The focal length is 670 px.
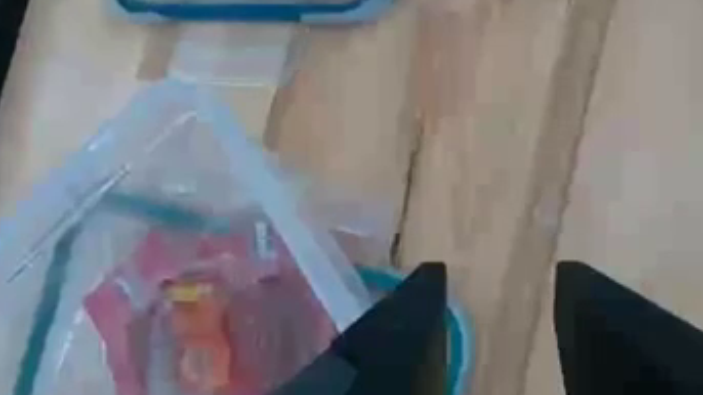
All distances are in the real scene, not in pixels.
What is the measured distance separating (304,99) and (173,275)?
106mm

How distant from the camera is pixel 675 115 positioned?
261mm

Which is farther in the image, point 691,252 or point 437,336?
point 691,252

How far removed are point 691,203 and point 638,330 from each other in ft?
0.672

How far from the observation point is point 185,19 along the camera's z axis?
0.388 meters

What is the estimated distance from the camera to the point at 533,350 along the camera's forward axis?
0.267 metres

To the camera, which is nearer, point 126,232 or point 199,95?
point 199,95

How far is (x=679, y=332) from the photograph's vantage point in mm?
74

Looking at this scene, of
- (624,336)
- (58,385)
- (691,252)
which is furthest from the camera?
(58,385)

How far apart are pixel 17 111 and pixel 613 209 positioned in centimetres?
35.5

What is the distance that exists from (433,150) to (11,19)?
11.94 inches

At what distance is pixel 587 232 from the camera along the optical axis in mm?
267

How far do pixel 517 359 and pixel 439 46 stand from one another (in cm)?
15.0

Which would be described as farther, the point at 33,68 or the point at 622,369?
the point at 33,68

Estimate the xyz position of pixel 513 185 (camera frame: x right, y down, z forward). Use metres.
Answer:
(0.072, -0.005, 0.285)

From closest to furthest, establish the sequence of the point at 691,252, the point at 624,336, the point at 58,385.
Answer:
the point at 624,336, the point at 691,252, the point at 58,385

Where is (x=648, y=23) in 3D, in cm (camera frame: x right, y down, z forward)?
(13.0, -7.7, 27.4)

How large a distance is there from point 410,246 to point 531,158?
0.220ft

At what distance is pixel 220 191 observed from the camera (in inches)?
13.82

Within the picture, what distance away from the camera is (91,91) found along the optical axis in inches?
16.02

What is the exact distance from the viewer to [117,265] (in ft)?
1.189

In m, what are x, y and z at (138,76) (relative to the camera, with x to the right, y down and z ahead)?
(-0.118, -0.069, 0.394)

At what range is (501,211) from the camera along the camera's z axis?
0.935 feet
